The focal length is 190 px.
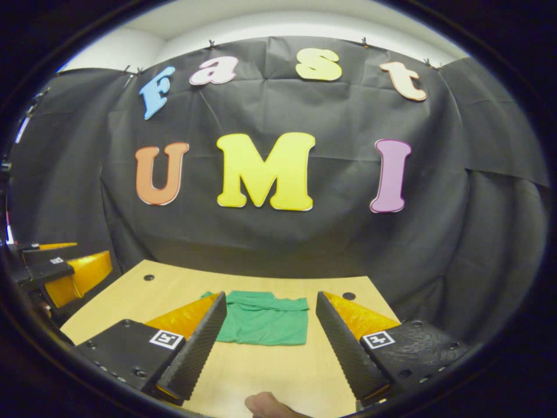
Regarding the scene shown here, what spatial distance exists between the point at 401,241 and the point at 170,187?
1013 millimetres

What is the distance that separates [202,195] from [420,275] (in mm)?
1045

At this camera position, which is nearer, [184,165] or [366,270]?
[184,165]

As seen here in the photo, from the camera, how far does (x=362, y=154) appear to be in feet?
1.983

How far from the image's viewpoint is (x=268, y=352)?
1.175 ft

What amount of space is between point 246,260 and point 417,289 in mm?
842

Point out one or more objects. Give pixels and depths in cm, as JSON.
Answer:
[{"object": "black cloth wall", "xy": [304, 244], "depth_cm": 69.2}, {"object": "green shirt", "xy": [264, 319], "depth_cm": 49.9}]

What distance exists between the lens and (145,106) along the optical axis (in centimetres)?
60.3

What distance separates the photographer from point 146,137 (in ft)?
2.093

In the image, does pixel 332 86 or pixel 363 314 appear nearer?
pixel 363 314

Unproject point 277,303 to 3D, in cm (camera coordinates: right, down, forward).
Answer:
(-0.2, 38.7, 58.6)

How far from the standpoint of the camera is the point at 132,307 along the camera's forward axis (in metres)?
0.404

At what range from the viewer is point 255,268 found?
2.457ft

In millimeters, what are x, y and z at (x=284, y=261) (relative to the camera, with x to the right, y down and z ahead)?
(24, 244, 733)

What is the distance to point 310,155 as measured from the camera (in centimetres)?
62.8

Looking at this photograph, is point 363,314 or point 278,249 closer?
point 363,314

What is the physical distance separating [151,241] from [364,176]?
980mm

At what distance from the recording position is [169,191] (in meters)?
0.682
